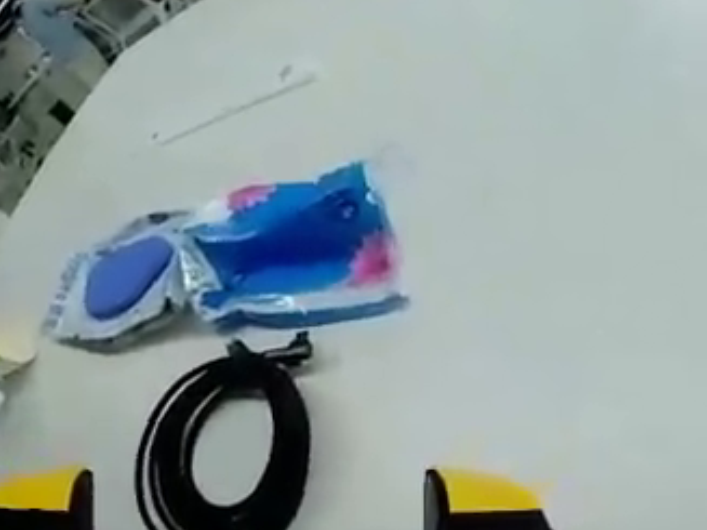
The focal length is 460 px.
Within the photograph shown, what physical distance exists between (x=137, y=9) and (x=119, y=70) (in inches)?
82.98

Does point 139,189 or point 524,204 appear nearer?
point 524,204

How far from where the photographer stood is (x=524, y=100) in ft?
0.87

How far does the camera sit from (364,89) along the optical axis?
0.35 metres

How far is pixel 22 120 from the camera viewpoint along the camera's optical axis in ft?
12.12

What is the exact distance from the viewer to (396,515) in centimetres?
17.0

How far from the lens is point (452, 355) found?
7.94 inches

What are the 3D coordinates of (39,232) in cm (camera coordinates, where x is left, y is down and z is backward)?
(47.3, -5.3, -57.6)

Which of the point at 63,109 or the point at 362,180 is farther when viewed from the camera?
the point at 63,109

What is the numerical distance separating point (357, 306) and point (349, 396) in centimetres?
4.7

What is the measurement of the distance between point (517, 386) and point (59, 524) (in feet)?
0.56

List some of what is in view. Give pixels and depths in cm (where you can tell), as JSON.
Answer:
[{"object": "cable coil", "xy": [225, 453]}, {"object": "strip", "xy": [238, 107], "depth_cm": 44.0}, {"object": "bag", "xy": [247, 252], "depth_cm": 26.9}]

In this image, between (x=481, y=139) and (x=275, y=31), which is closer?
(x=481, y=139)

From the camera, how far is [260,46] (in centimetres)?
51.3

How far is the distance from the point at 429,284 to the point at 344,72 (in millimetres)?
238

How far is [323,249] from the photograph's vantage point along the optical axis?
26.0cm

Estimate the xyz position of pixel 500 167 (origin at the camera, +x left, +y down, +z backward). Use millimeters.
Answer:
(-85, -54, -247)

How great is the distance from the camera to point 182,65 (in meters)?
0.64
